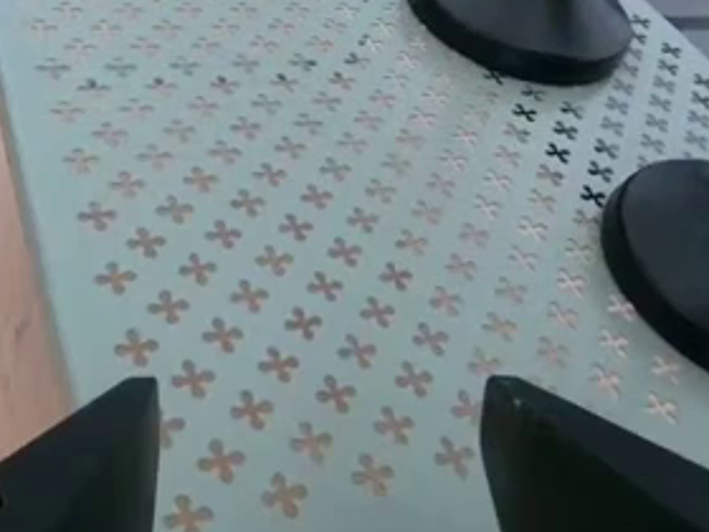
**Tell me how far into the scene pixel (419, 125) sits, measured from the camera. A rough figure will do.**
Approximately 20cm

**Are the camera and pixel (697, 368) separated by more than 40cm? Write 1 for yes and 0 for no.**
0

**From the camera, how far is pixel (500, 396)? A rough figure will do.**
Approximately 10cm

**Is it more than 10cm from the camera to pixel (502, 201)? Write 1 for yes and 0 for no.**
1

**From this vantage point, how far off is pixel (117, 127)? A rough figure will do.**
Approximately 17cm

